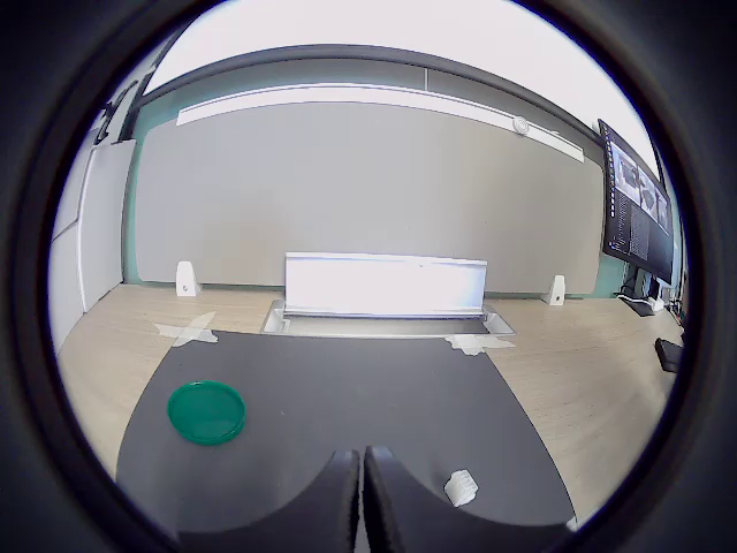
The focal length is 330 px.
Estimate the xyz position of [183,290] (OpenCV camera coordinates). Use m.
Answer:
(-0.328, 0.009, 0.474)

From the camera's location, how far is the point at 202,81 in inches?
14.77

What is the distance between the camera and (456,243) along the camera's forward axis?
50.3 cm

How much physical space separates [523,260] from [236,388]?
1.623ft

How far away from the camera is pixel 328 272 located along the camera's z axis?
1.597 feet

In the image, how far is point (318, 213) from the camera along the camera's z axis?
0.468 metres

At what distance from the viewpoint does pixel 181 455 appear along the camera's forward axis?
0.169 meters

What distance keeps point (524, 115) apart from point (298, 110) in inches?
16.17

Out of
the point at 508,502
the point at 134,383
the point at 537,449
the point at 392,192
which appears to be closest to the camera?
the point at 508,502

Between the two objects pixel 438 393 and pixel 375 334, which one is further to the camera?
pixel 375 334

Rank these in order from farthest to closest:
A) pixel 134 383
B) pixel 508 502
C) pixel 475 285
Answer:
pixel 475 285, pixel 134 383, pixel 508 502

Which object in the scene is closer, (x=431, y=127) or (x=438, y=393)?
(x=438, y=393)

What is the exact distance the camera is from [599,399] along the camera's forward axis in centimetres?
25.7

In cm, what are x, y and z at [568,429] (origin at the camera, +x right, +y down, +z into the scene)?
(20.0, 14.6, 22.4)

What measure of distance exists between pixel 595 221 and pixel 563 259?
14.2 cm

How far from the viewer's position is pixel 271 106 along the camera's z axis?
39.3cm

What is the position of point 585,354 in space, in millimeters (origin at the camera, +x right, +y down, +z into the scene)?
(325, 105, 366)

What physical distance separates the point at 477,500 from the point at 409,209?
0.414m

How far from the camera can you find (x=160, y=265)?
18.32 inches

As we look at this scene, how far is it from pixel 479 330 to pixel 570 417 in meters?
0.252

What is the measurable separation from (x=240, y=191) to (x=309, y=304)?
21.0 centimetres

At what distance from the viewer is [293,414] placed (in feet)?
0.848
